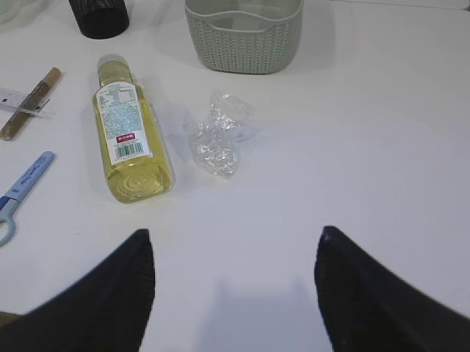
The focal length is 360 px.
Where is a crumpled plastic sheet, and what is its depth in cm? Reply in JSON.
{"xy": [218, 135], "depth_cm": 43.9}
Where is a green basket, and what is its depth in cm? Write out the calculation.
Location: (244, 33)
Endpoints: (191, 37), (299, 37)
Apparent span = 299 - 191 = 108 px
Real span ~ 14.5 cm
Distance from the camera = focal length * real span / apparent span = 360 * 14.5 / 108 = 48.3 cm
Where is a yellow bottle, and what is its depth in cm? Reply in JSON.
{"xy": [133, 135], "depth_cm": 36.2}
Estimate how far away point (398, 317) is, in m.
0.069
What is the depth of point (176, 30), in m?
0.581
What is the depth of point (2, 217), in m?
0.370
